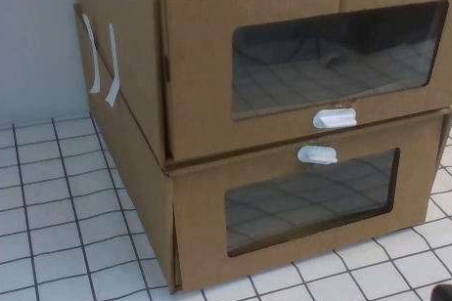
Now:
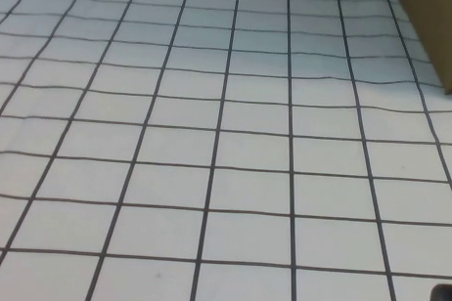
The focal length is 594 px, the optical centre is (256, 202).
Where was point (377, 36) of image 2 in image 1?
[110, 238]
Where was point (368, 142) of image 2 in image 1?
out of view
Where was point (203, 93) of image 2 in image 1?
out of view
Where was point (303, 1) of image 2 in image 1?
[40, 208]
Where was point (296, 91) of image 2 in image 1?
out of view
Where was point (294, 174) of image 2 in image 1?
out of view
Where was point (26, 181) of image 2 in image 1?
out of view
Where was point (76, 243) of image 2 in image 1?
out of view
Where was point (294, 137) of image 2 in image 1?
out of view
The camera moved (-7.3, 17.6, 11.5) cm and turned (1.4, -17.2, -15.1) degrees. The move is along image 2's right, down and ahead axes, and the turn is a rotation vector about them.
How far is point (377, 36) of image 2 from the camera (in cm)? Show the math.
Match in image 1: (110, 238)
Lens distortion: small
Without the rotation = (110, 238) rotated by (-1.4, 17.2, 15.1) degrees = (283, 236)
Parallax in y = 236 - 36 = 200 px
Pixels from centre = 236 - 202 = 34 px
Depth = (focal length × move down - pixels from centre × move ahead) / parallax = (594 × 17.6 - 34 × 11.5) / 200 = (10454.4 - 391) / 200 = 10063.4 / 200 = 50.3 cm
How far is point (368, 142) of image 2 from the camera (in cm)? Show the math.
Match in image 1: out of view, so can't triangulate
Depth by eye ≈ 38.1 cm
